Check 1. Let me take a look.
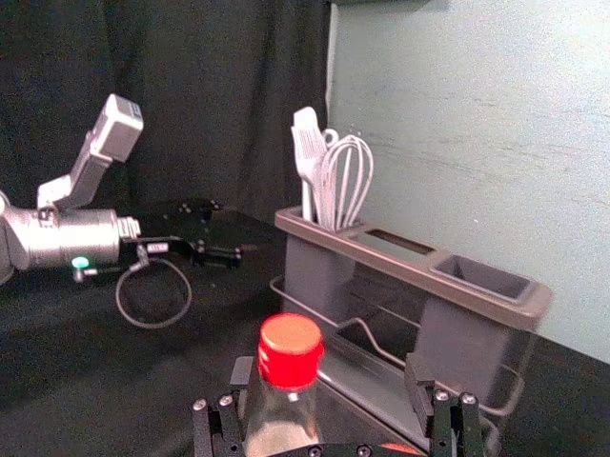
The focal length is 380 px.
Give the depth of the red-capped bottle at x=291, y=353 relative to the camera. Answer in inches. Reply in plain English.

The red-capped bottle at x=291, y=353 is at a depth of 6.4 inches.

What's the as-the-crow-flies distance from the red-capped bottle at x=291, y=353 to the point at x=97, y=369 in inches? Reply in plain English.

Taking depth into account, the red-capped bottle at x=291, y=353 and the point at x=97, y=369 are 12.3 inches apart.

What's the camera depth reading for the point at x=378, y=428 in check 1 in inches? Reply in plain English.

By my estimate, the point at x=378, y=428 in check 1 is 13.0 inches from the camera.

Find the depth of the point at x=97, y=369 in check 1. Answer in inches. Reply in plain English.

The photo places the point at x=97, y=369 in check 1 at a depth of 14.9 inches.

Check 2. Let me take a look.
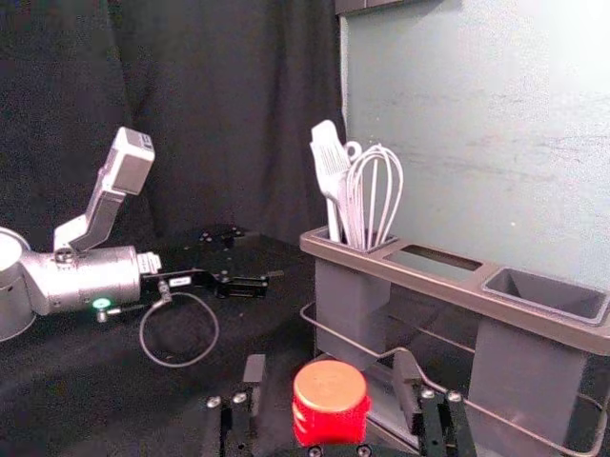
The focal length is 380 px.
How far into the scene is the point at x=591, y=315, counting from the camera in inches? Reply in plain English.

By my estimate, the point at x=591, y=315 is 9.0 inches from the camera.

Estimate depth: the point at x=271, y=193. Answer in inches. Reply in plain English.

The camera depth at the point at x=271, y=193 is 37.2 inches.

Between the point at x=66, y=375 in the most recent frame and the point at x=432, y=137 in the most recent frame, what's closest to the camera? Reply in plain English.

From the camera's viewpoint, the closer of the point at x=66, y=375 in the most recent frame and the point at x=432, y=137 in the most recent frame is the point at x=66, y=375 in the most recent frame.

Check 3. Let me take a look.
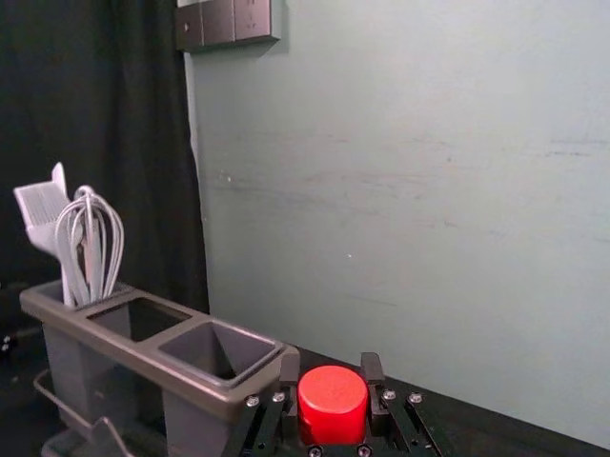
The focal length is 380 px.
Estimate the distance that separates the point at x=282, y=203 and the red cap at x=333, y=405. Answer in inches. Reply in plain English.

The red cap at x=333, y=405 lies at a distance from the point at x=282, y=203 of about 28.5 inches.

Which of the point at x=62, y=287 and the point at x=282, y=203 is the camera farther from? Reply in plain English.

In terms of distance to the camera, between the point at x=62, y=287 and the point at x=282, y=203 the larger belongs to the point at x=282, y=203.

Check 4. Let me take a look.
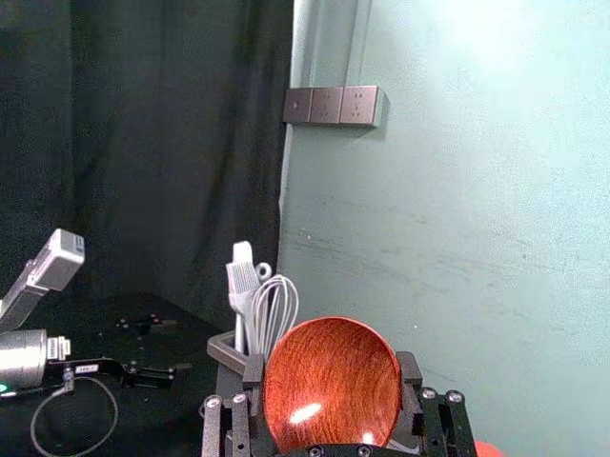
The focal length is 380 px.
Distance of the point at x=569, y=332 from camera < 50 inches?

yes

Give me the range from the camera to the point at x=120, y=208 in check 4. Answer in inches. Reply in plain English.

The point at x=120, y=208 in check 4 sits 32.3 inches from the camera.

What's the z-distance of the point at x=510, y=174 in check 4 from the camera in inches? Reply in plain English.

The camera depth at the point at x=510, y=174 in check 4 is 28.3 inches.

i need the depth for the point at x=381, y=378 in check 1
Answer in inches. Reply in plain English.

The camera depth at the point at x=381, y=378 in check 1 is 14.9 inches.

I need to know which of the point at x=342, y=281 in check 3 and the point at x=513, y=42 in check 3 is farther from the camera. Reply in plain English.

As for the point at x=342, y=281 in check 3 and the point at x=513, y=42 in check 3, the farther away is the point at x=342, y=281 in check 3.

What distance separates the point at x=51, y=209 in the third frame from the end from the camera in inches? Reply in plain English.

The estimated depth of the point at x=51, y=209 in the third frame from the end from the camera is 27.2 inches.

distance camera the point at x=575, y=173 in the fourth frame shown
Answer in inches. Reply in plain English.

From where the picture was taken, the point at x=575, y=173 in the fourth frame shown is about 25.9 inches away.

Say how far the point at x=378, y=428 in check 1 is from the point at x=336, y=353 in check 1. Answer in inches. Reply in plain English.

The actual distance between the point at x=378, y=428 in check 1 and the point at x=336, y=353 in check 1 is close to 3.7 inches.

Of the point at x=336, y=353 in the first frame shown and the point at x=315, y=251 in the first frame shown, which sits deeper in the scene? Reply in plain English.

Between the point at x=336, y=353 in the first frame shown and the point at x=315, y=251 in the first frame shown, the greater distance from the camera belongs to the point at x=336, y=353 in the first frame shown.

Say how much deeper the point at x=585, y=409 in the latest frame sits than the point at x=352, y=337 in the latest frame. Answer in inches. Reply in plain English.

Along the viewing axis, the point at x=585, y=409 in the latest frame lies beyond the point at x=352, y=337 in the latest frame by 19.7 inches.

